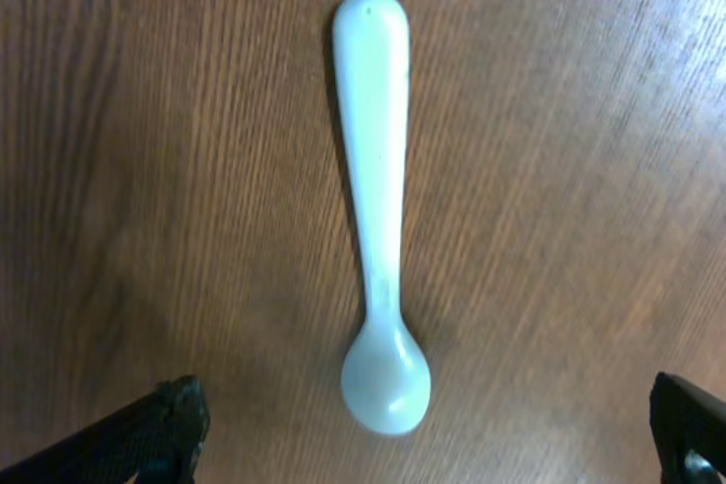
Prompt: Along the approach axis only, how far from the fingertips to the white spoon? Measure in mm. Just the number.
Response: 54

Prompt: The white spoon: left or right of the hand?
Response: left

